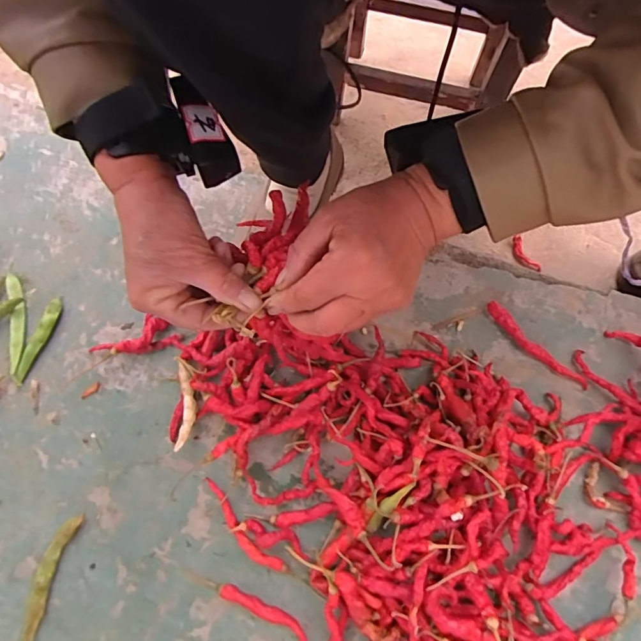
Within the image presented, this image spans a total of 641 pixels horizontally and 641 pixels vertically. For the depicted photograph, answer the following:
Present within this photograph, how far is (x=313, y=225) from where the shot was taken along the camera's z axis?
27.5 cm

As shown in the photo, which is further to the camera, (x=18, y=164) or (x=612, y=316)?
(x=18, y=164)

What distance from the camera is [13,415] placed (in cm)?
45.9

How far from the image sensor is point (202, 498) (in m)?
0.42

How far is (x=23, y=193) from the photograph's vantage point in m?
0.55

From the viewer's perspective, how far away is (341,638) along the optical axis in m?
0.37

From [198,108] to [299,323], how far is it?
16.0 cm

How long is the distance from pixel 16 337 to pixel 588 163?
53.6 cm

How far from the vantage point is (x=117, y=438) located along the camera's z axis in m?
0.45

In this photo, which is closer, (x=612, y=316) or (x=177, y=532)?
(x=177, y=532)

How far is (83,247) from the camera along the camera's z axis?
525mm

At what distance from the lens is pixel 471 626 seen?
1.146ft

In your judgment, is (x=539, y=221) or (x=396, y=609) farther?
(x=396, y=609)

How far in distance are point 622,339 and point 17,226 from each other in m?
0.68

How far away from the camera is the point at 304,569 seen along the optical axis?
0.40m

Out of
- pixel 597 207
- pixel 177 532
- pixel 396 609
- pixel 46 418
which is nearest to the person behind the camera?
pixel 597 207

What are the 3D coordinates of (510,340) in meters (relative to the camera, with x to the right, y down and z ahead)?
(0.196, 0.021, 0.465)

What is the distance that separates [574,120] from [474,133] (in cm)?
5.0

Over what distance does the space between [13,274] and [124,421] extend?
0.722 feet

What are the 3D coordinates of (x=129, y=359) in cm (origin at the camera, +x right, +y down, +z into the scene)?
(-20.0, 4.0, 47.3)

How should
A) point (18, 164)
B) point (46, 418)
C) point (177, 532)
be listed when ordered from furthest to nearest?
1. point (18, 164)
2. point (46, 418)
3. point (177, 532)

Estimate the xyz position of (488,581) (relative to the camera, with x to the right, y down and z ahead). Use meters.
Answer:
(0.136, 0.211, 0.365)

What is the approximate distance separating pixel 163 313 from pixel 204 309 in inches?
1.01
